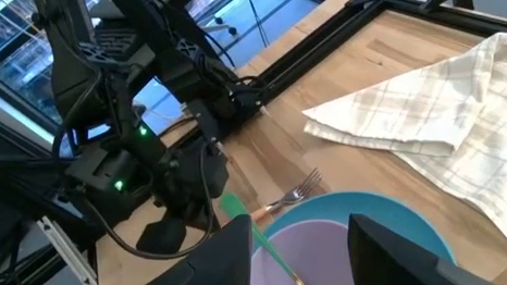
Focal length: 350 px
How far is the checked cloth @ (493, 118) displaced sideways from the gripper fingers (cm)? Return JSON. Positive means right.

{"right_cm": 25.7}

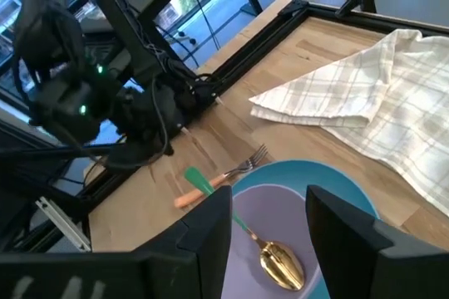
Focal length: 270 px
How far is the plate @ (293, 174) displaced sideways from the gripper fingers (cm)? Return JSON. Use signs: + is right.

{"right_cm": 5.8}

